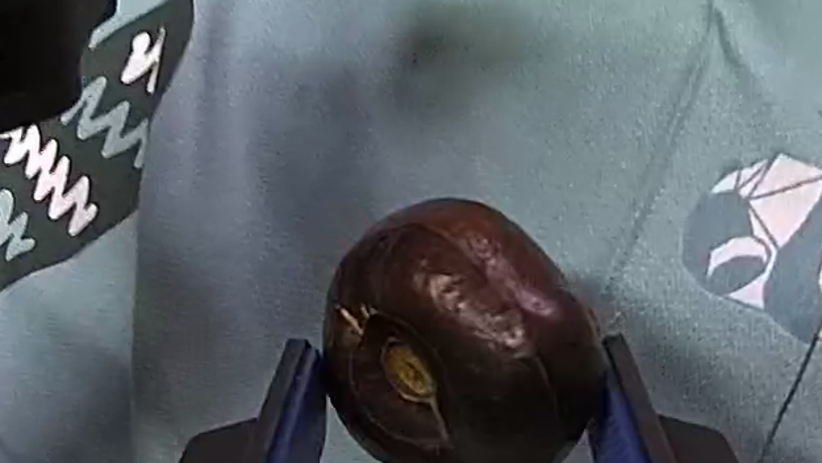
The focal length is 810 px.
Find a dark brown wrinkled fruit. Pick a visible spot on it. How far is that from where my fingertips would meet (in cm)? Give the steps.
Where the fingertips would meet: pixel (469, 380), depth ≈ 12.9 cm
Dark brown wrinkled fruit: pixel (467, 345), depth ≈ 10.3 cm
Ahead = object depth - fingertip depth = 10.3 - 12.9 = -2.6 cm
Right of the fingertips ≈ -0.1 cm
Down from the fingertips ≈ -1.2 cm
Straight-line distance = √(ahead² + right² + down²) = √((-2.6)² + (-0.1)² + (-1.2)²) = 2.9 cm
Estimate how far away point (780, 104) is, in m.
0.160
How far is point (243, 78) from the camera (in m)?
0.224
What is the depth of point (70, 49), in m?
0.080
